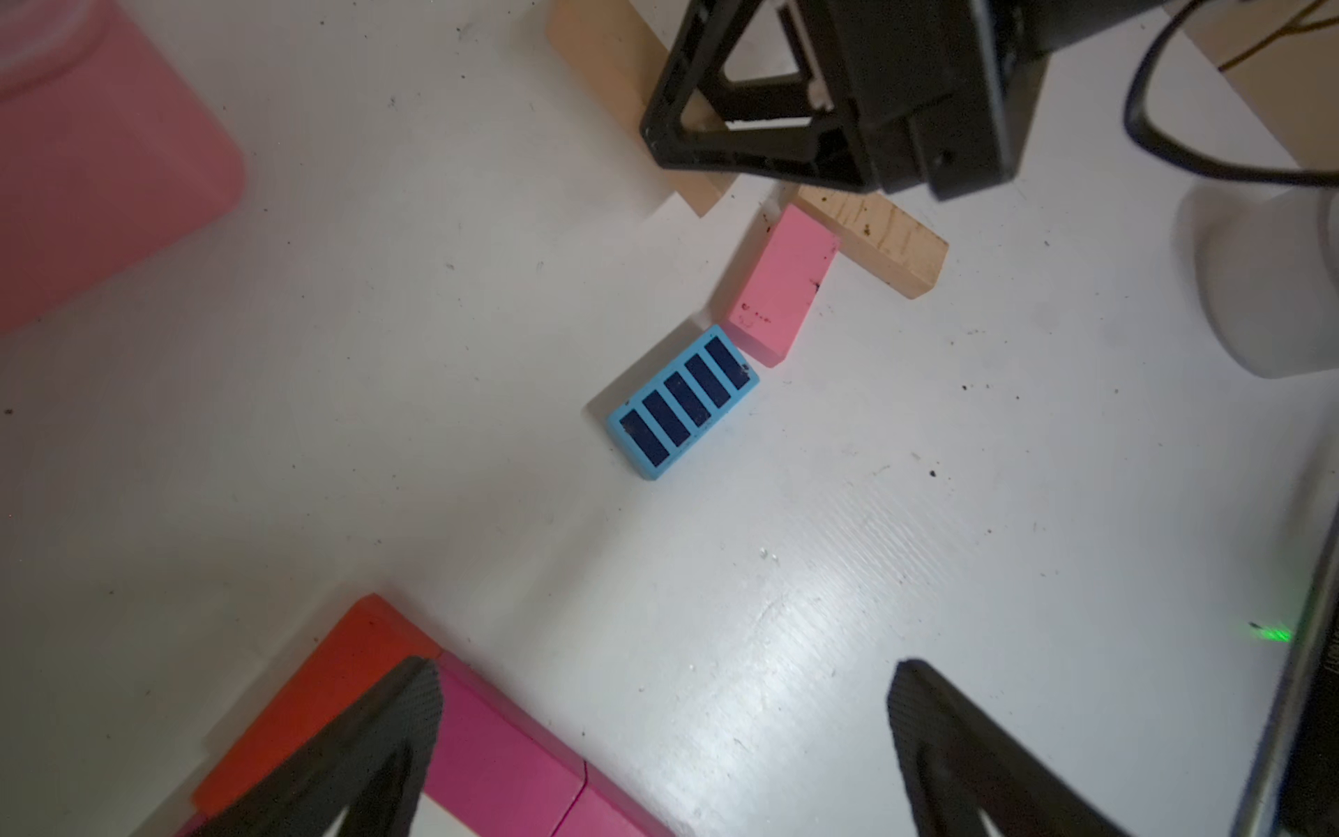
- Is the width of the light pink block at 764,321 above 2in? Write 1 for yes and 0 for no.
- 0
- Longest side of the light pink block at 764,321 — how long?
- 2.4in.
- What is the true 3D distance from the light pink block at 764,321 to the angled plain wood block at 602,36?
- Straight line: 4.3in.
